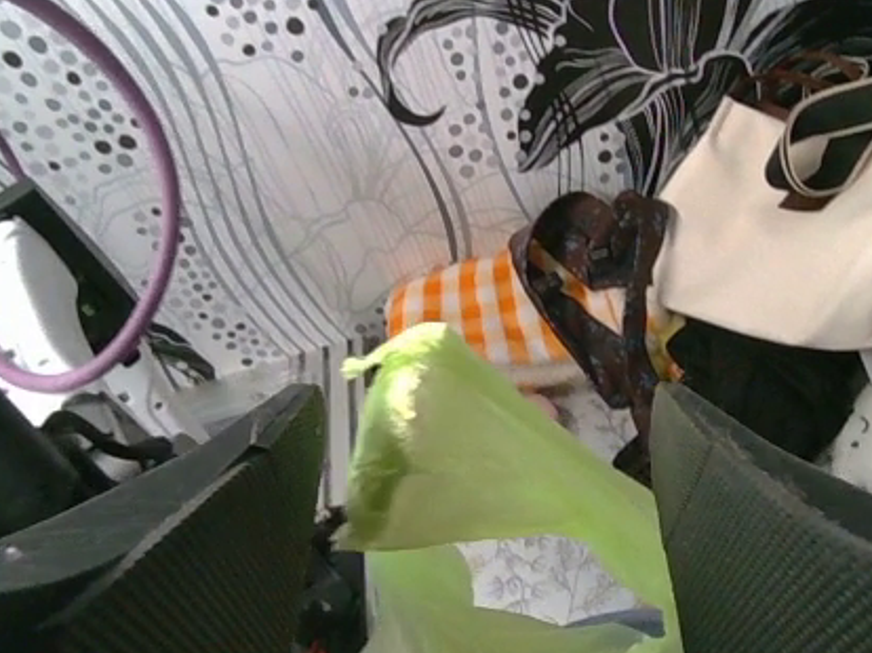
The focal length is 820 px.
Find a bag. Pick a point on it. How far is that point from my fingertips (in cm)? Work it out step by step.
Where the fingertips would meet: pixel (485, 397), depth ≈ 14.9 cm
Bag: pixel (841, 274), depth ≈ 64.6 cm
Forward = object depth - fingertip depth = 64.6 - 14.9 = 49.7 cm
Right of the fingertips ≈ 28.2 cm
Down from the fingertips ≈ -3.5 cm
Total distance = sqrt(forward^2 + right^2 + down^2) = sqrt(49.7^2 + 28.2^2 + (-3.5)^2) = 57.3 cm
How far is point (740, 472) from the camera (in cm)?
9.7
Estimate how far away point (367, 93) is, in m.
0.76
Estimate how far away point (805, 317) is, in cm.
67.0
